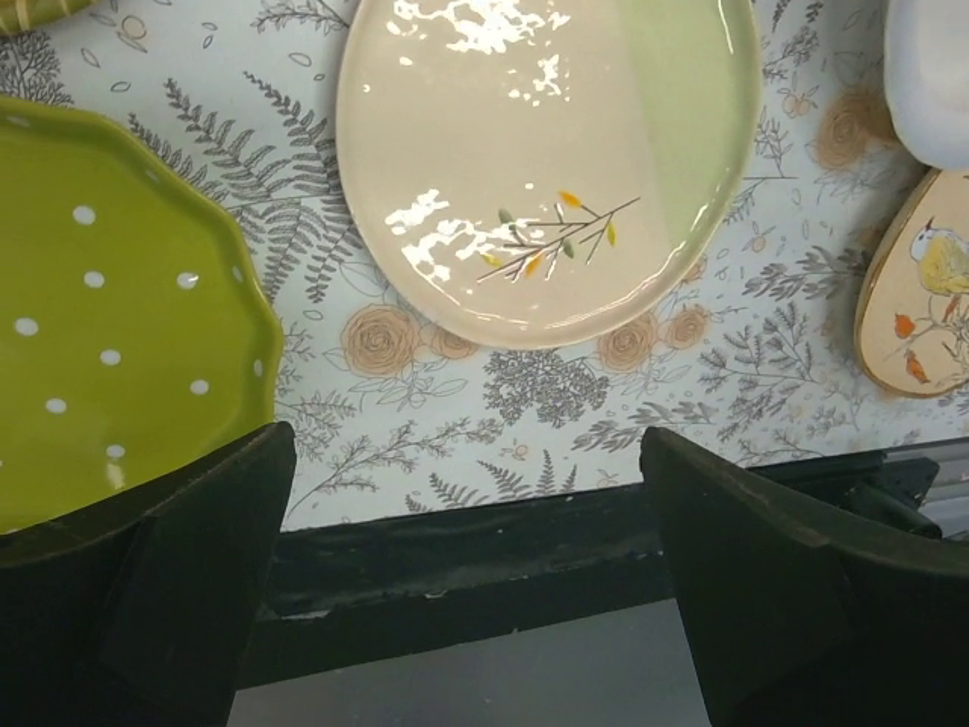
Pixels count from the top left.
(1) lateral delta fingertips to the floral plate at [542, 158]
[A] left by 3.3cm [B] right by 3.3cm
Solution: B
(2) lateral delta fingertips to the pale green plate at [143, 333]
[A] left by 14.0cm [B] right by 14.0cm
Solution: A
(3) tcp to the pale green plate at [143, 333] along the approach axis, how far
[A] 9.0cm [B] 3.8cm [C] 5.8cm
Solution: A
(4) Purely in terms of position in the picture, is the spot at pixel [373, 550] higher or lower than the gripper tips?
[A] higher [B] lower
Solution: B
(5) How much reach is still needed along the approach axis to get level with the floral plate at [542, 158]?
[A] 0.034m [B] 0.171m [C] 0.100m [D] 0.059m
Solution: B
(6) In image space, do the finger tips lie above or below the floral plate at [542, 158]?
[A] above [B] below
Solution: B
